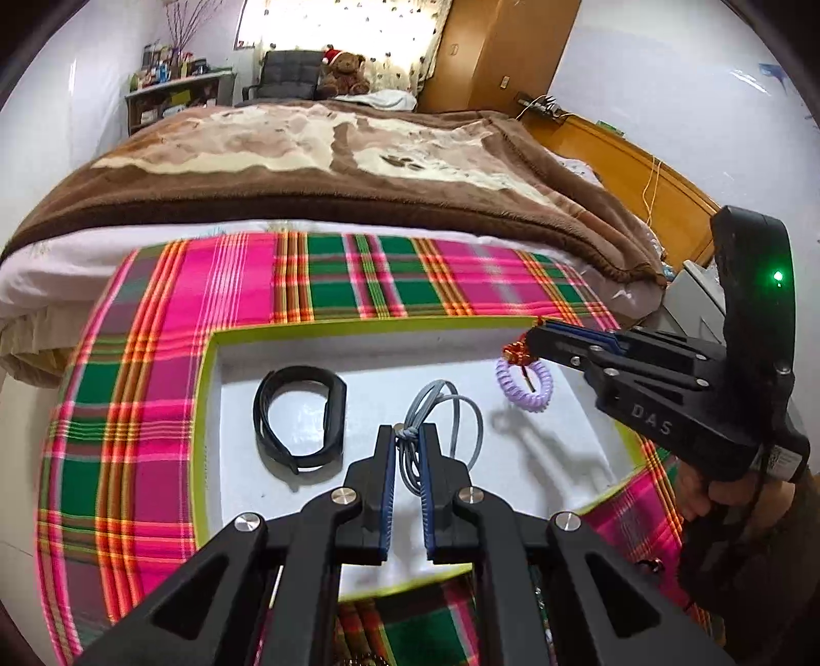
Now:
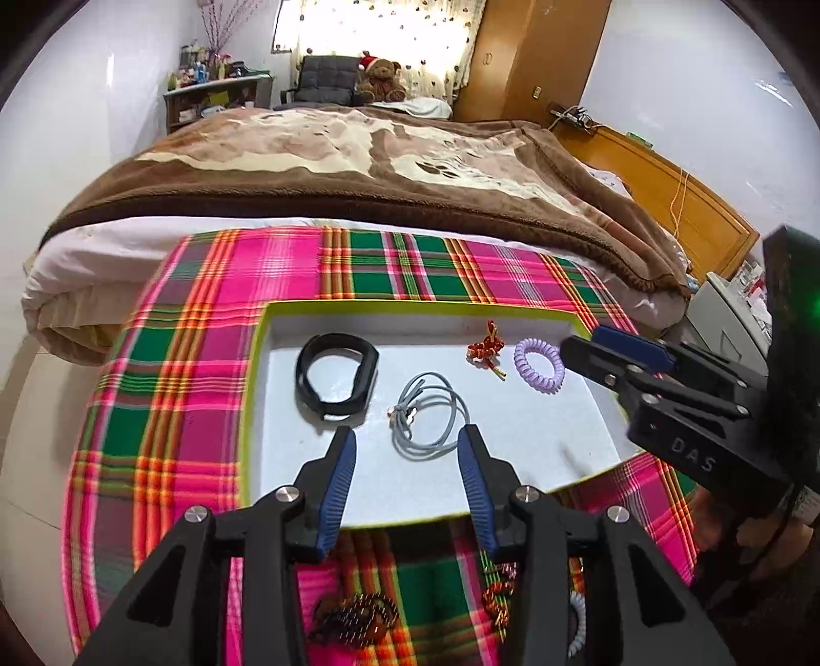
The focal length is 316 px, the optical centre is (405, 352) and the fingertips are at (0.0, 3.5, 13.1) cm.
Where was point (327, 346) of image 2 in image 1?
[286, 380]
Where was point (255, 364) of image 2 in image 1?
[202, 404]
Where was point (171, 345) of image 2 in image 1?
[117, 383]
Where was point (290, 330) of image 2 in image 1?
[241, 359]
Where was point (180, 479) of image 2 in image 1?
[140, 542]
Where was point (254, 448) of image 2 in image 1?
[209, 506]
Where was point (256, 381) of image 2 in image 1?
[205, 424]
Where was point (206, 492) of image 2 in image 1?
[169, 557]
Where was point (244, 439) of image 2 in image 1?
[195, 496]
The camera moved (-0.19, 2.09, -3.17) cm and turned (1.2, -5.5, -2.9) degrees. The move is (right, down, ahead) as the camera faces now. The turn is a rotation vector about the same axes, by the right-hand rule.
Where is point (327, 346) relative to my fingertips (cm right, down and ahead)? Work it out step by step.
Match in image 1: (286, 380)
Lens distortion: small
Corrected for the turn = (286, 380) rotated by (-1.2, 5.5, 2.9) degrees = (318, 381)
Disparity in y = 381 - 346 = 35 px
Pixels from centre = 381 - 352 = 29 px
Depth = (focal length × move down - pixels from centre × move ahead) / disparity = (316 × 2.09 - 29 × (-3.17)) / 35 = (660.44 - (-91.93)) / 35 = 752.37 / 35 = 21.5 cm
Right of the camera = (x - centre x) × depth / focal length = (327 - 405) × 21.5 / 316 = -5.3 cm
Down from the camera = (y - centre y) × depth / focal length = (346 - 352) × 21.5 / 316 = -0.4 cm
Offset = (right, down, depth) - fingertips = (-5.3, -0.4, 21.5) - (0.0, 3.5, 13.1) = (-5.3, -3.9, 8.4) cm
Is that point where the fingertips would close? no
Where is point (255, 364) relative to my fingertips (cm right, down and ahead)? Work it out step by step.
Match in image 1: (202, 404)
Lens distortion: too large to triangulate
Estimated depth ≈ 18.1 cm
Right of the camera ≈ -9.3 cm
Down from the camera ≈ 0.7 cm
Offset = (right, down, depth) - fingertips = (-9.3, 0.7, 18.1) - (0.0, 3.5, 13.1) = (-9.3, -2.8, 5.0) cm
Is that point where the fingertips would close? no
